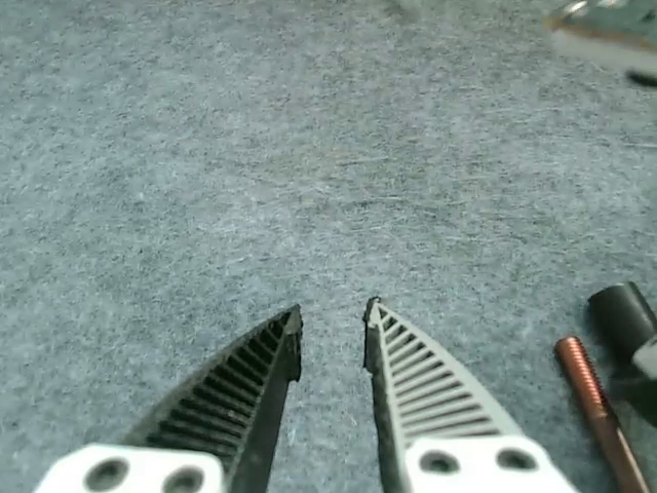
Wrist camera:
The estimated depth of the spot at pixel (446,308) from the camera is 7.7 inches.
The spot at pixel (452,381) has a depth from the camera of 4.0 inches.
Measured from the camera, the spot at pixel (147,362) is 7.6 inches away.
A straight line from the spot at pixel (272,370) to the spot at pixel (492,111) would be 7.8 inches long.
